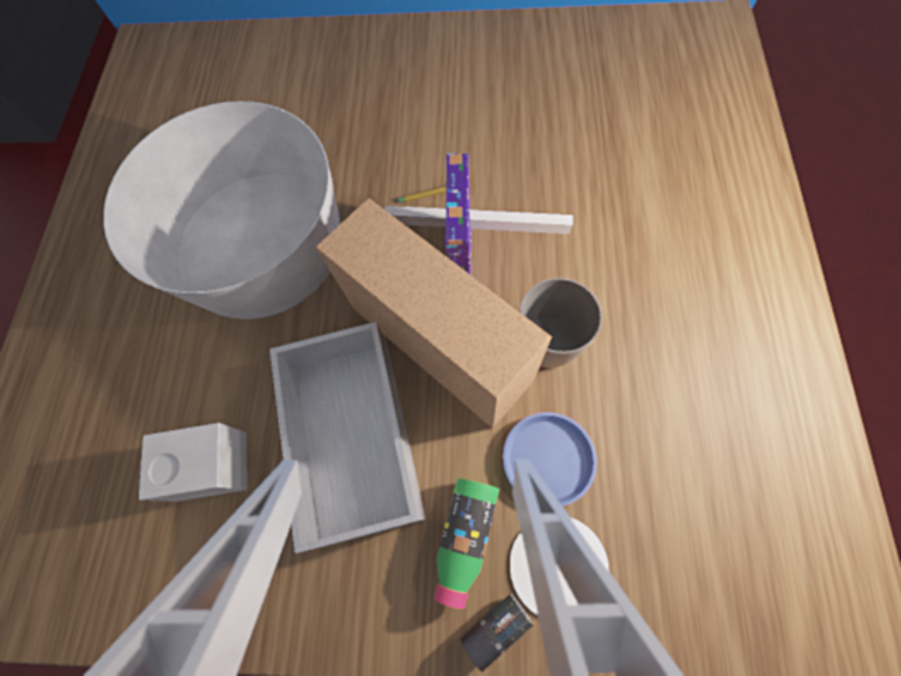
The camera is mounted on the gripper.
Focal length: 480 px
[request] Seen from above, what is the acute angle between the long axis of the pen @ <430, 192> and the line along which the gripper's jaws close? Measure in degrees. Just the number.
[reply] 14
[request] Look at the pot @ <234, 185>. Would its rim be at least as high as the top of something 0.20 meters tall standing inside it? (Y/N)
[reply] N
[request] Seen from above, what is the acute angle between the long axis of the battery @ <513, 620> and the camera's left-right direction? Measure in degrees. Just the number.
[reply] 38
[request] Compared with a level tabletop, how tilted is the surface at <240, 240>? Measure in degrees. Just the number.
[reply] 0
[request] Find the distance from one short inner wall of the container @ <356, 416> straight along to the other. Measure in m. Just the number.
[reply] 0.19
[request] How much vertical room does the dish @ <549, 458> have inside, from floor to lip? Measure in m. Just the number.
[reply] 0.01
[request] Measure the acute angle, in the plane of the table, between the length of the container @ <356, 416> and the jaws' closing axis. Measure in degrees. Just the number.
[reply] 76
